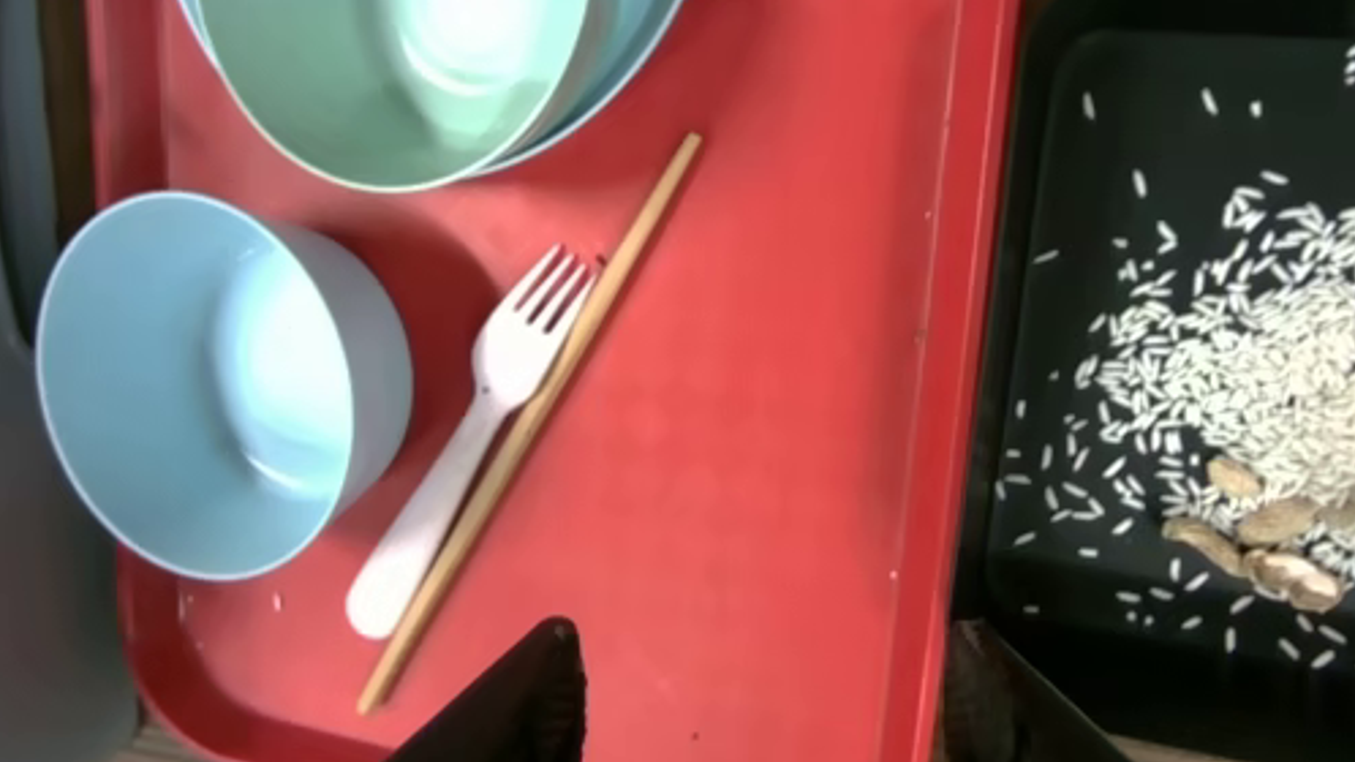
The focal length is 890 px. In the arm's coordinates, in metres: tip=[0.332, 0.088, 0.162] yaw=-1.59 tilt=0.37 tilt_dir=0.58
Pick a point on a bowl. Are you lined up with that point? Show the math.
Bowl: pixel (221, 341)
Where the gripper would land: (887, 389)
Error right in the picture ~ -0.233 m
Error up in the picture ~ 0.006 m
Picture right, in the arm's axes = (cos(yaw), sin(yaw)) = (cos(-1.59), sin(-1.59)) = (-0.019, -1.000)
Picture up, in the arm's axes = (-sin(yaw), cos(yaw)) = (1.000, -0.019)
Move = error right * picture right + error up * picture up = -0.233 * (-0.019, -1.000) + 0.006 * (1.000, -0.019) = (0.010, 0.233) m
Target = tip + move = (0.332, 0.088) + (0.010, 0.233) = (0.342, 0.321) m
Length of the move = sqrt(0.010**2 + 0.233**2) = 0.233 m
Lined up (within 0.02 m)? 0.233 >= 0.02, so no
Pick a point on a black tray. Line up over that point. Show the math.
Black tray: pixel (1171, 23)
Where the gripper would land: (887, 389)
Error right in the picture ~ 0.070 m
Error up in the picture ~ 0.099 m
Picture right, in the arm's axes = (cos(yaw), sin(yaw)) = (cos(-1.59), sin(-1.59)) = (-0.019, -1.000)
Picture up, in the arm's axes = (-sin(yaw), cos(yaw)) = (1.000, -0.019)
Move = error right * picture right + error up * picture up = 0.070 * (-0.019, -1.000) + 0.099 * (1.000, -0.019) = (0.098, -0.072) m
Target = tip + move = (0.332, 0.088) + (0.098, -0.072) = (0.430, 0.016) m
Length of the move = sqrt(0.098**2 + (-0.072)**2) = 0.122 m
Lined up before moving (within 0.02 m)? 0.122 >= 0.02, so no
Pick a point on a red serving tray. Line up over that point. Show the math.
Red serving tray: pixel (725, 521)
Where the gripper would land: (887, 389)
Error right in the picture ~ -0.049 m
Error up in the picture ~ -0.044 m
Picture right, in the arm's axes = (cos(yaw), sin(yaw)) = (cos(-1.59), sin(-1.59)) = (-0.019, -1.000)
Picture up, in the arm's axes = (-sin(yaw), cos(yaw)) = (1.000, -0.019)
Move = error right * picture right + error up * picture up = -0.049 * (-0.019, -1.000) + (-0.044) * (1.000, -0.019) = (-0.043, 0.050) m
Target = tip + move = (0.332, 0.088) + (-0.043, 0.050) = (0.289, 0.138) m
Length of the move = sqrt((-0.043)**2 + 0.050**2) = 0.066 m
Lined up before moving (within 0.02 m)? 0.066 >= 0.02, so no
